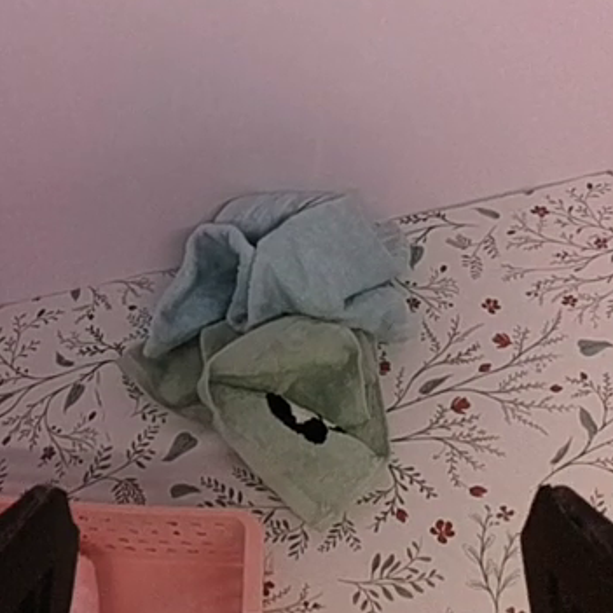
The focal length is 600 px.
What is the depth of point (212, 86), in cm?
48.6
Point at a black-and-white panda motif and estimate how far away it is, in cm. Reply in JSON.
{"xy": [294, 416], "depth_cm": 39.7}
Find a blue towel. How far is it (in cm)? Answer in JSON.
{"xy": [278, 254], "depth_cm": 44.1}
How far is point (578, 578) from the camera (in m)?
0.072
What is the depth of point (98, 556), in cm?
36.5
